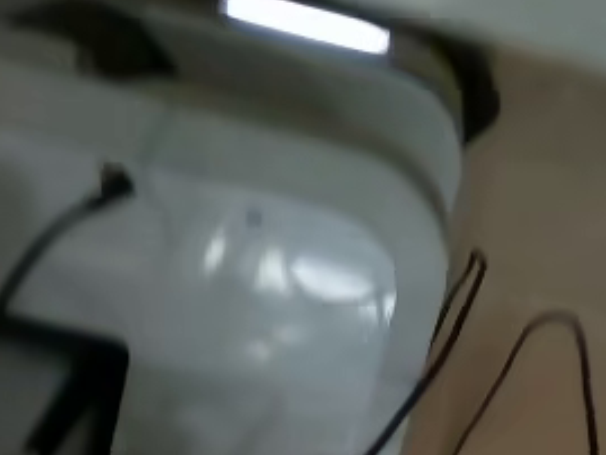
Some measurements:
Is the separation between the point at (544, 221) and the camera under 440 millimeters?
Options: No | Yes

No

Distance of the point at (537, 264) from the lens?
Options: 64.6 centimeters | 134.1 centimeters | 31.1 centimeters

64.6 centimeters

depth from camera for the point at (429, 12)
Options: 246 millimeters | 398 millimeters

398 millimeters

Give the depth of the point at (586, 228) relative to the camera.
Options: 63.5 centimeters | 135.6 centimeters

63.5 centimeters

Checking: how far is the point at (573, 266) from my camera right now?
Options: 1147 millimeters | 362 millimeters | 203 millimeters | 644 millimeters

644 millimeters

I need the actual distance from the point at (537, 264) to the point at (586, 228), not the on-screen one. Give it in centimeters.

3.0 centimeters

